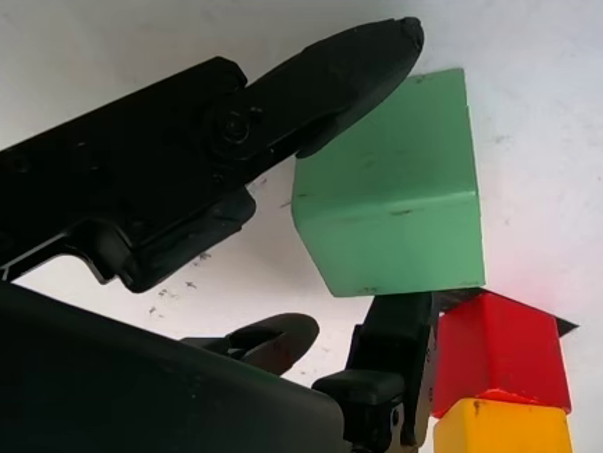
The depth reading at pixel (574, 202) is twenty centimetres.
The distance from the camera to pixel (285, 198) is twenty-two centimetres.
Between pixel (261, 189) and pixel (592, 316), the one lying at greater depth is pixel (592, 316).
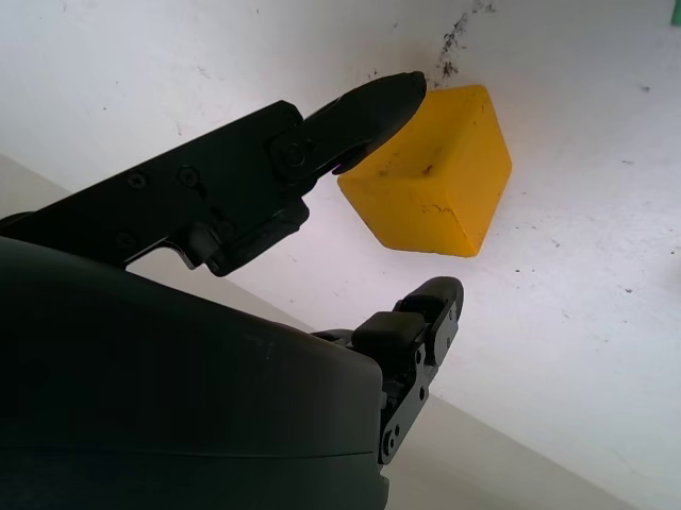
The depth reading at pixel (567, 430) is fifty centimetres.
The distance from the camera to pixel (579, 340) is twenty-nine centimetres.
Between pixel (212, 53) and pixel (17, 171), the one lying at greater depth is pixel (17, 171).
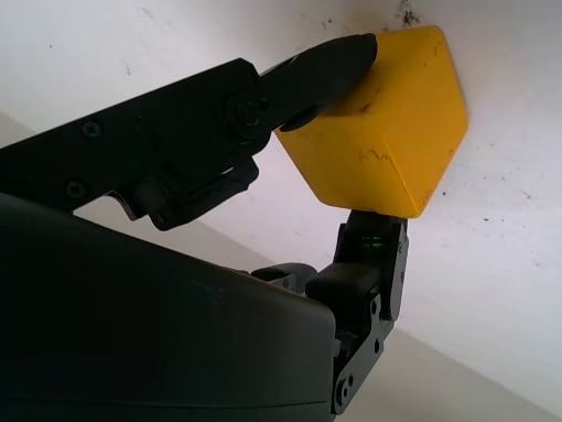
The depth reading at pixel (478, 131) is eighteen centimetres.
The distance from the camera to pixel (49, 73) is forty-two centimetres.
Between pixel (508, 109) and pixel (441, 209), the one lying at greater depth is pixel (441, 209).
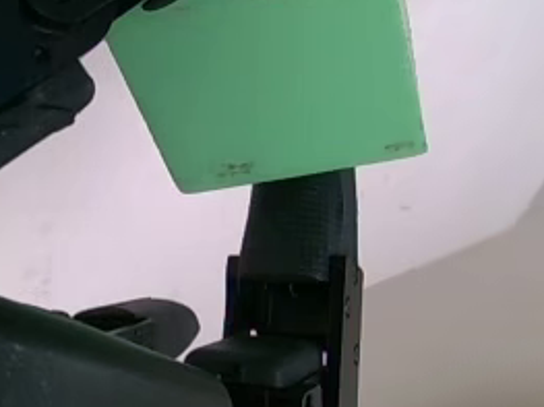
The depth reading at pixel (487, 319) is one hundred twenty-two centimetres.
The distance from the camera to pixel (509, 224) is ninety-seven centimetres.
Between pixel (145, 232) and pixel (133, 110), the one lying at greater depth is pixel (145, 232).
